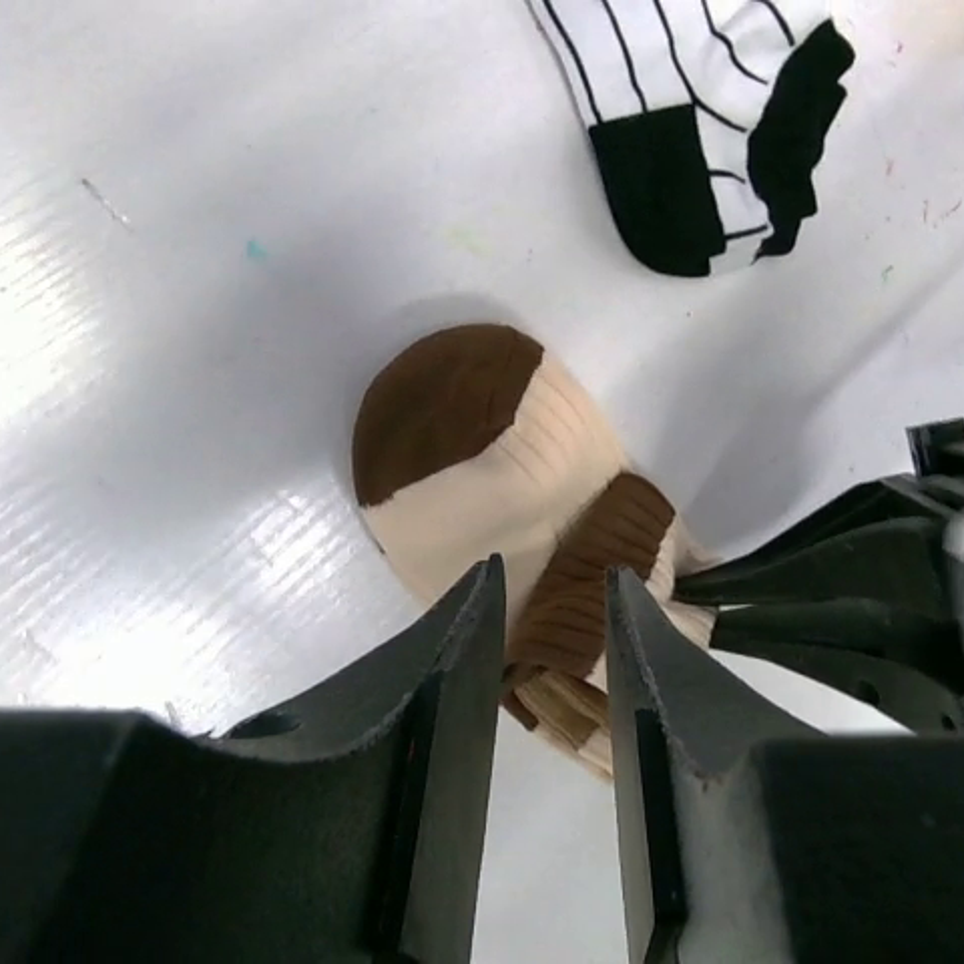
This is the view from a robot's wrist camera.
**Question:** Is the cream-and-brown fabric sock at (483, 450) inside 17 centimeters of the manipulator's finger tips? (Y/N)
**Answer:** Y.

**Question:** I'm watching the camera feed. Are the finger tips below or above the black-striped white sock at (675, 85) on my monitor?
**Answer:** The finger tips appear below the black-striped white sock at (675, 85) in the picture.

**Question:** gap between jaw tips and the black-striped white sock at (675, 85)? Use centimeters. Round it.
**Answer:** Distance is 17 centimeters.

